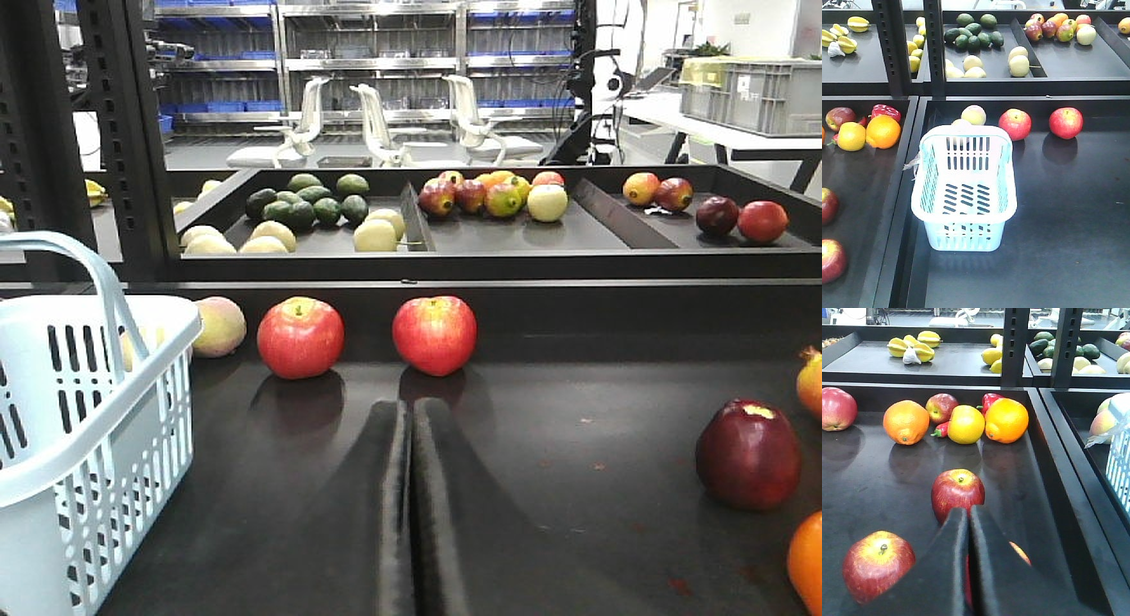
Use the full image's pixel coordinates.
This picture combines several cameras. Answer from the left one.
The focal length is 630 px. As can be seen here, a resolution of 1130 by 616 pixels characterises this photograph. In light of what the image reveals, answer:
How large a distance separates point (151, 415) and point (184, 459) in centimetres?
9.2

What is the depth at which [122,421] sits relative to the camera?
0.434 metres

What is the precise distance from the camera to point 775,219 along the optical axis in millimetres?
1132

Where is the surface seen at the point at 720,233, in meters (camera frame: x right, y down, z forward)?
(0.598, -0.108, 1.214)

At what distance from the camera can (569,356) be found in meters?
0.783

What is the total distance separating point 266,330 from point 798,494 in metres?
0.525

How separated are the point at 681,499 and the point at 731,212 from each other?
0.827 m

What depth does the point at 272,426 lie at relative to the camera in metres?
0.642

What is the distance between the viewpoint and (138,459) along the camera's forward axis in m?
0.465

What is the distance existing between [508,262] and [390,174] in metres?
0.738

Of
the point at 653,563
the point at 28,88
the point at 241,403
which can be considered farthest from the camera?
the point at 28,88

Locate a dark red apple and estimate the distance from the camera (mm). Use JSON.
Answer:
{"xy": [748, 452], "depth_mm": 489}

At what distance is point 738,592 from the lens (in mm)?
440

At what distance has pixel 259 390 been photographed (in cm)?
71.1

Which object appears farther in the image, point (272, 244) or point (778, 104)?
point (778, 104)

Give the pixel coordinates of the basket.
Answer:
(77, 424)

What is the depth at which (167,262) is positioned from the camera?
88.7 centimetres

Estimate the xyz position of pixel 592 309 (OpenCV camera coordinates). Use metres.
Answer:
(0.243, 0.027, 0.826)
